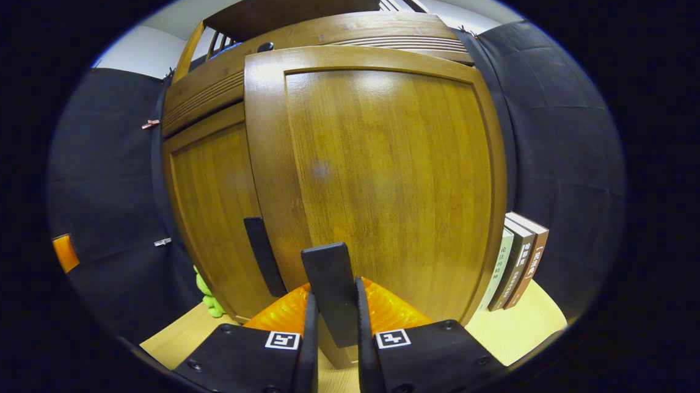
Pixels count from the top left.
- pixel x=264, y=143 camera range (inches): 5.2
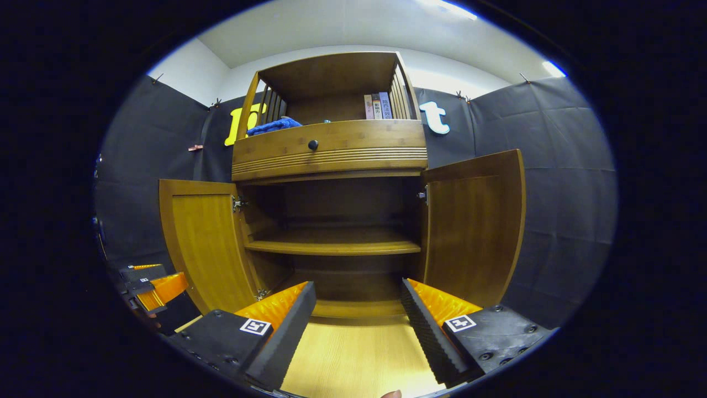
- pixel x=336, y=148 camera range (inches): 16.7
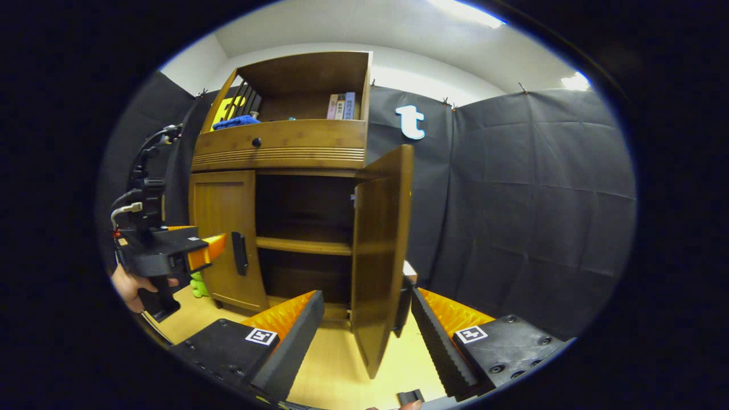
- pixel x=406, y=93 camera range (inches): 40.5
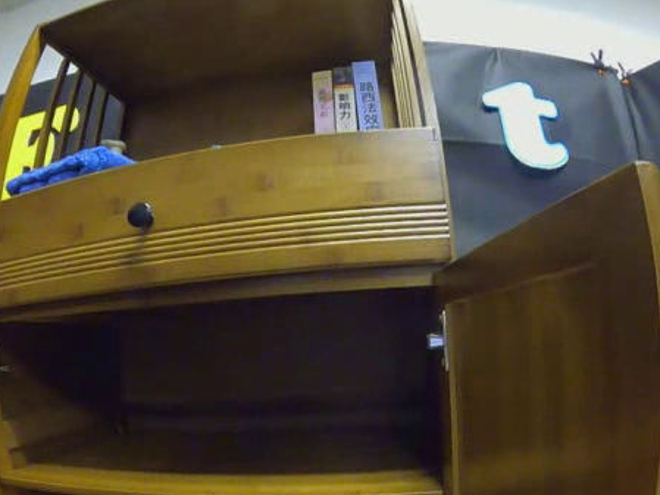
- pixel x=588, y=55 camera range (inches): 46.3
